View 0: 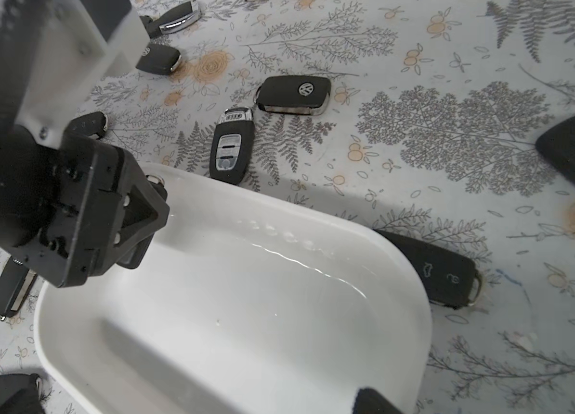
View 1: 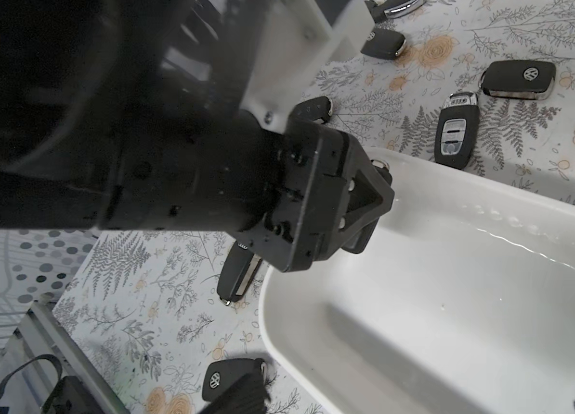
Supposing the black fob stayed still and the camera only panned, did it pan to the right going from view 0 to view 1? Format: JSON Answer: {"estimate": "no"}
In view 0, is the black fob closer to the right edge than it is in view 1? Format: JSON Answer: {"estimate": "no"}
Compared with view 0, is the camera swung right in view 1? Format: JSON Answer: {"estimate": "no"}
